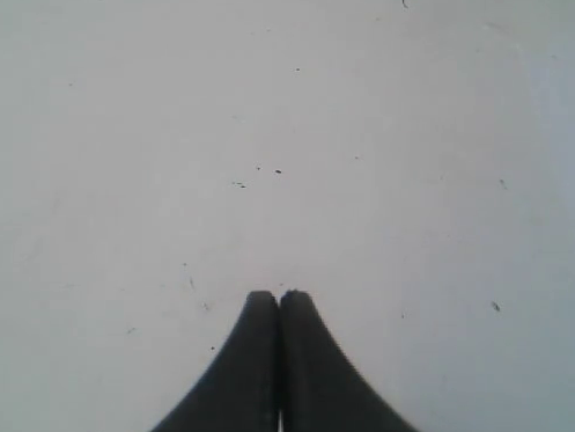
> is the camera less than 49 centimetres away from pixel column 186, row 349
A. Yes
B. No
A
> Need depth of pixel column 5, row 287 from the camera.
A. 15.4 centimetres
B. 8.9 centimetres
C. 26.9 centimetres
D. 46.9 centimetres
C
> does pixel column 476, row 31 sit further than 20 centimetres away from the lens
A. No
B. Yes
B
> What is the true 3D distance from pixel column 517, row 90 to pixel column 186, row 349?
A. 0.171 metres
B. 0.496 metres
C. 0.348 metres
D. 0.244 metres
D
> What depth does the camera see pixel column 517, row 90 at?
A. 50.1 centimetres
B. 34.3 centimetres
B
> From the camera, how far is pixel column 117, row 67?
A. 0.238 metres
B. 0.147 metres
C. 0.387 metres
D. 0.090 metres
C
